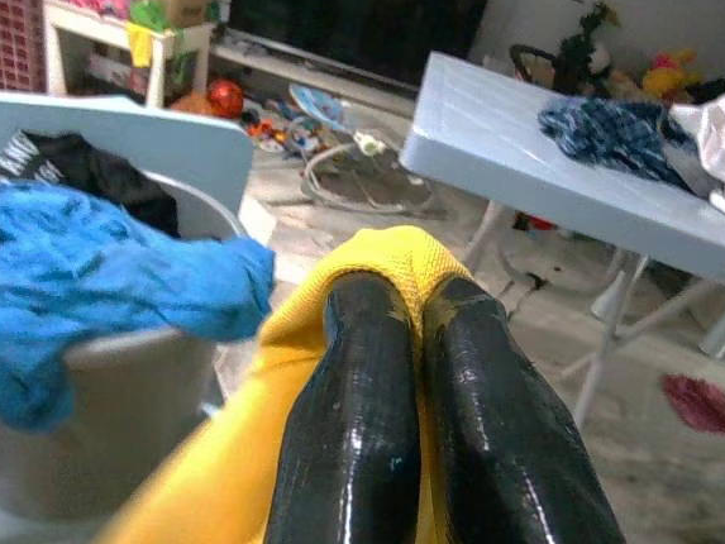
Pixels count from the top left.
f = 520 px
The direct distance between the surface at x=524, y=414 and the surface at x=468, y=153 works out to 48.4 cm.
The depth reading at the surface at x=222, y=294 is 44.1 cm.
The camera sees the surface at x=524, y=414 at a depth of 5.8 cm.
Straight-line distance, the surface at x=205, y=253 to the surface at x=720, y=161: 67.0 cm.
